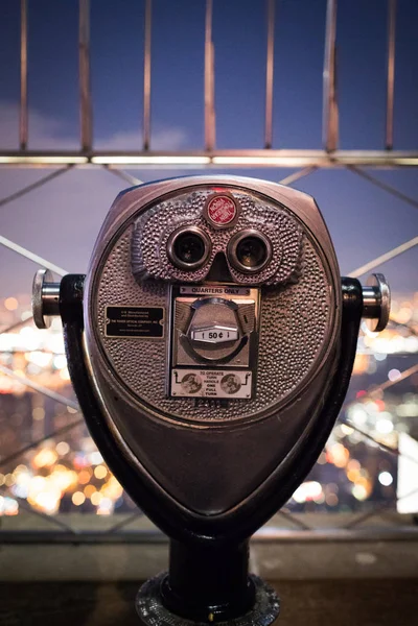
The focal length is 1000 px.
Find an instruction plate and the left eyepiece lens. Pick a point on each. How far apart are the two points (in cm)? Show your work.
Instruction plate: pixel (135, 321), depth ≈ 110.4 cm
Left eyepiece lens: pixel (188, 247), depth ≈ 111.0 cm
Difference across the image ≈ 10.1 cm
Depth difference = 111.0 − 110.4 = 0.6 cm
Distance = √(difference across the image² + depth difference²) = √(10.1² + 0.6²) = 10.1 cm
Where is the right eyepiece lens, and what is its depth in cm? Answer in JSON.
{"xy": [249, 250], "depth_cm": 111.2}
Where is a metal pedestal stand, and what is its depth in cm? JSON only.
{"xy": [207, 590], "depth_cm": 121.4}
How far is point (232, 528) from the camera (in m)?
1.15
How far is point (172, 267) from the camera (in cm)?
109.7
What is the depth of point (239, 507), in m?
1.14
